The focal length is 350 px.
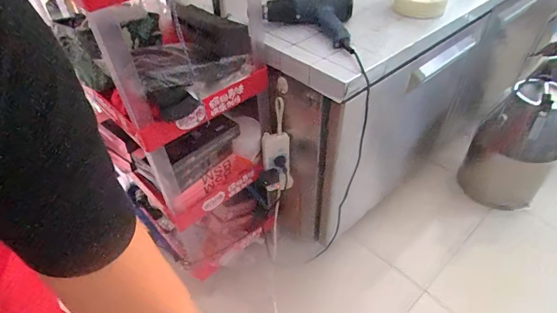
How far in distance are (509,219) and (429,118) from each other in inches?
25.77

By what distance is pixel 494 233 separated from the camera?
1519 mm

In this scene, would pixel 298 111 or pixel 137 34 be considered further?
pixel 298 111

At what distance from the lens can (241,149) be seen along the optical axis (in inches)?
39.56

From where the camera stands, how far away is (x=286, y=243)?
1379 millimetres

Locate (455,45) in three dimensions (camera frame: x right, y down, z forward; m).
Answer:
(0.539, -0.338, 1.082)

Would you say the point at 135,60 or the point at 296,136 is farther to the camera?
the point at 296,136

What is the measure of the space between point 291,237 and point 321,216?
0.575 ft

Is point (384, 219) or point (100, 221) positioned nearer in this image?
point (100, 221)

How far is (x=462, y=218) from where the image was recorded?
5.137 ft

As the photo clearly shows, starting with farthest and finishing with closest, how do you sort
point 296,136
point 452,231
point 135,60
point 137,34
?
point 452,231 → point 296,136 → point 137,34 → point 135,60

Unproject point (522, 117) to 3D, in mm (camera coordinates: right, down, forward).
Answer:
(873, -140, 1267)

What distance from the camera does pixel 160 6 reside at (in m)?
1.124

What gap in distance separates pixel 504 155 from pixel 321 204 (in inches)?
28.98

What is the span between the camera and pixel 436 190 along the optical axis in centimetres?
155.9

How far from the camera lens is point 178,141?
82.6cm

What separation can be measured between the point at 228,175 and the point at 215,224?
0.251 meters

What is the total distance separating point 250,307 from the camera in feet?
3.747

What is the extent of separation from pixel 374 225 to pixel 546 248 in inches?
28.11

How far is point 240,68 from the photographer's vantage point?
877 millimetres

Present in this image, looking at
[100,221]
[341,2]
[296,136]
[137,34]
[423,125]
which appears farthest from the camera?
[423,125]

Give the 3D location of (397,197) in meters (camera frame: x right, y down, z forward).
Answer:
(0.559, 0.193, 1.654)

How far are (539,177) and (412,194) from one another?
1.575 ft
